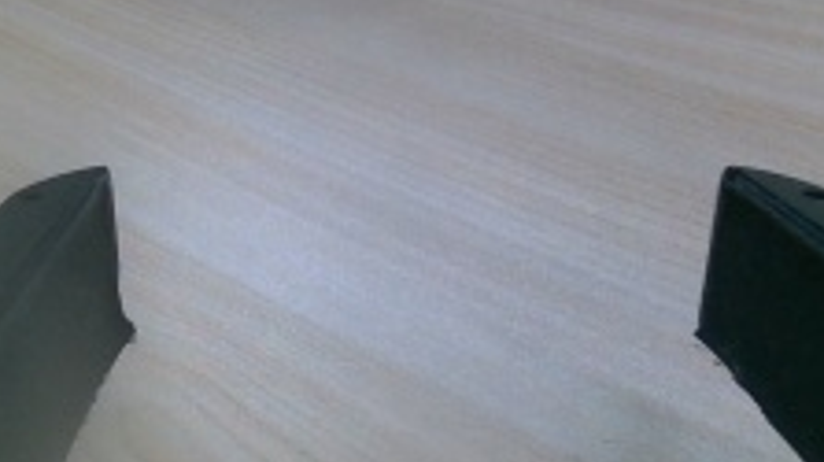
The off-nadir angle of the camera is 25°.
